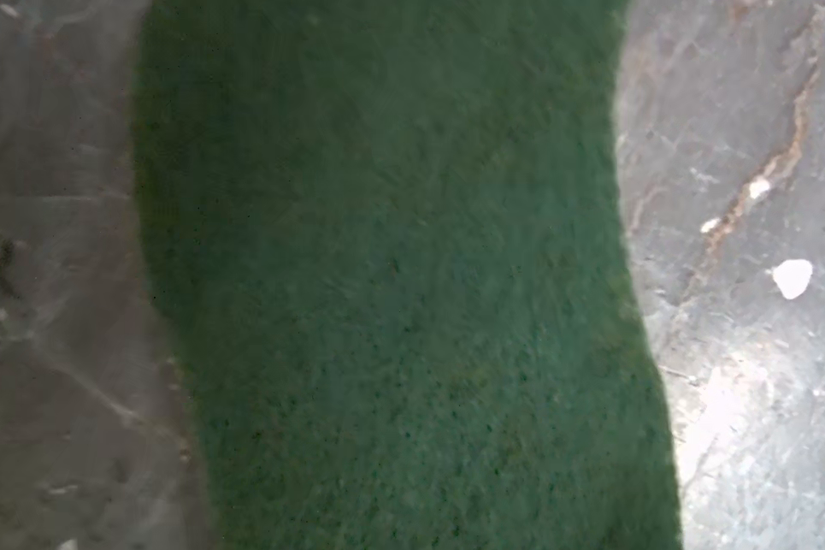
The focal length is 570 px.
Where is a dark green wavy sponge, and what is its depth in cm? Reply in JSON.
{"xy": [380, 232], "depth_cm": 9.9}
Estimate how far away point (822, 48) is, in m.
0.109
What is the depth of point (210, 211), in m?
0.097
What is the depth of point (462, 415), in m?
0.100
